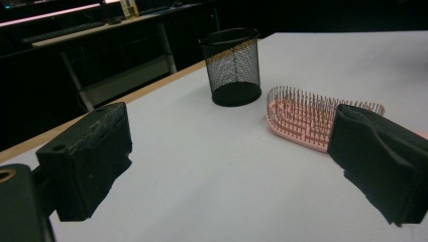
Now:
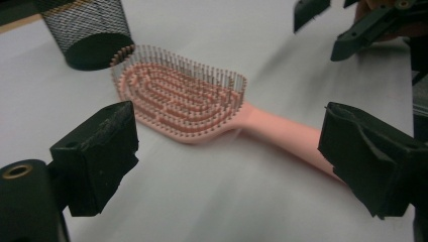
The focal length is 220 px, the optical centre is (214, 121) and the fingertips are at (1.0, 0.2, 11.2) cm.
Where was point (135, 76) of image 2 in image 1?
[278, 107]
